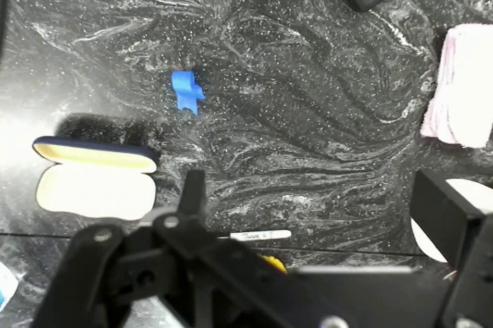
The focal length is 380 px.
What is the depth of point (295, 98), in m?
0.49
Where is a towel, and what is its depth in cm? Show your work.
Pixel: (470, 84)
Edge pixels: (452, 143), (484, 24)
Size in the image = sqrt((484 - 452)**2 + (143 - 24)**2) = 123 px
Physical size ~ 14.3 cm
Distance from the camera = focal length * physical size / size in the image = 380 * 14.3 / 123 = 44.2 cm
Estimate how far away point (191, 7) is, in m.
0.45
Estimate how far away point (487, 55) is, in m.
0.44
